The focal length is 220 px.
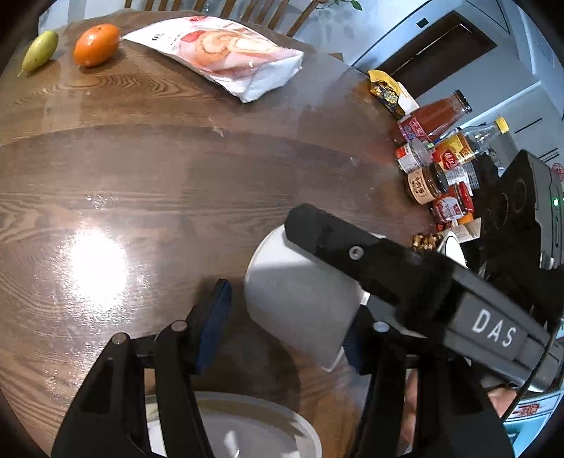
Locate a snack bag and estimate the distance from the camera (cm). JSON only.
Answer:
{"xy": [226, 60], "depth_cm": 15.1}

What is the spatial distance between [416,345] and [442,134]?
42.6cm

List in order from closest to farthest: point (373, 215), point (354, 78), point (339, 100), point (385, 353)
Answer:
point (385, 353)
point (373, 215)
point (339, 100)
point (354, 78)

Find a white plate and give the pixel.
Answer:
[254,430]

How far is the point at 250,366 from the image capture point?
13.6 centimetres

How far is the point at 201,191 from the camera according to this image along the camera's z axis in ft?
0.515

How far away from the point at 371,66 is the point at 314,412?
3.716m

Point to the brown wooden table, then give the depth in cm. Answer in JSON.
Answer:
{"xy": [141, 183], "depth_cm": 13.4}

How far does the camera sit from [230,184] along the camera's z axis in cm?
17.1

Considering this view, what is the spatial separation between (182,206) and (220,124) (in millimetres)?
91

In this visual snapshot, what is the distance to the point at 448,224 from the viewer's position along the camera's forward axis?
0.351 metres

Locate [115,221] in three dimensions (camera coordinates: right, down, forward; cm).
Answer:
(-11.7, -0.6, 11.8)

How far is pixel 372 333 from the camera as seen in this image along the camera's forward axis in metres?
0.073

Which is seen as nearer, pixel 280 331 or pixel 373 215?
pixel 280 331

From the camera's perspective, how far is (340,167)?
0.814ft

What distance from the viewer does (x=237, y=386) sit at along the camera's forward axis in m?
0.126

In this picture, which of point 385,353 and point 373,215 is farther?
point 373,215

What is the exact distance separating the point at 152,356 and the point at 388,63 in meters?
3.722

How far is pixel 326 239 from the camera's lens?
3.17 inches

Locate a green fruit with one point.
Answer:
[41, 49]

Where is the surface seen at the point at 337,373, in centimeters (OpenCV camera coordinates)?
(5.1, 13.6, 16.8)
